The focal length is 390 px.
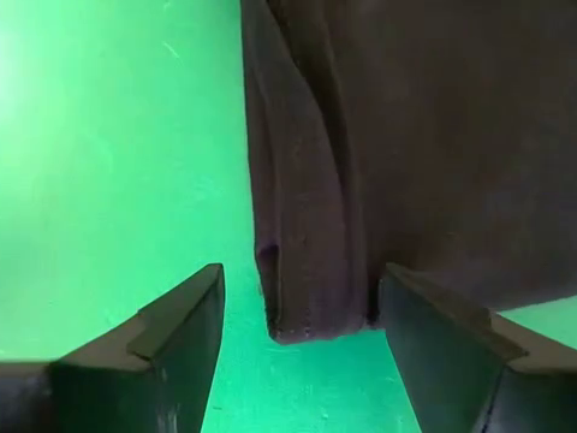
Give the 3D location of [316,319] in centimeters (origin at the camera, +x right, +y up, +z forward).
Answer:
(0.8, -3.1, 11.6)

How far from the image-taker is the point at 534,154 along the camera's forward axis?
0.126 meters

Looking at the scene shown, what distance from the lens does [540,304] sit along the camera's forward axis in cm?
12.3

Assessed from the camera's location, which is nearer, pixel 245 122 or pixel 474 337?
pixel 474 337

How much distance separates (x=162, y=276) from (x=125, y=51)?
8.8 cm

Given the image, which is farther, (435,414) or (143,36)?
(143,36)

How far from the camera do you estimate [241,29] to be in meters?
0.146

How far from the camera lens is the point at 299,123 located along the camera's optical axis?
0.408ft

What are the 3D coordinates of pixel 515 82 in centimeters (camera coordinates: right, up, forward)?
(7.3, 4.3, 12.9)

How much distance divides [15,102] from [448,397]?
0.179m

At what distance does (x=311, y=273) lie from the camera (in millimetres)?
118

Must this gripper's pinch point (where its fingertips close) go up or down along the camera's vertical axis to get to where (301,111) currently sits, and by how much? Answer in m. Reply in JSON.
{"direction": "up", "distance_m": 0.052}

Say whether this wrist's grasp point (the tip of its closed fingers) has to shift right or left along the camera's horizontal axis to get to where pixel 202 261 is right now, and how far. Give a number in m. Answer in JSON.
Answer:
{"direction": "left", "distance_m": 0.035}

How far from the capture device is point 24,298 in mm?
138

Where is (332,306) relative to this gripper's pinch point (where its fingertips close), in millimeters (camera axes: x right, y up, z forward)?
(8, -8, 8)

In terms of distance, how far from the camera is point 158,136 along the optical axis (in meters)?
0.142

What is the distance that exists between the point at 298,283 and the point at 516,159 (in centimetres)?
7.9

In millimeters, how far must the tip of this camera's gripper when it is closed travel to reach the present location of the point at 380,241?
28

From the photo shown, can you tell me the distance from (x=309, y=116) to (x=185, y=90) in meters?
0.051

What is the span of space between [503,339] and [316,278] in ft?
0.194

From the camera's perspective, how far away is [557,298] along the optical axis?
0.120 metres

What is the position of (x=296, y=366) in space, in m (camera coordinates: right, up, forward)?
(0.002, -0.048, 0.125)

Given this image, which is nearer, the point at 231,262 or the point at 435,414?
the point at 435,414

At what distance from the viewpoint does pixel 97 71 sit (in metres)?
0.148

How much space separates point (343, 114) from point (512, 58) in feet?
0.193
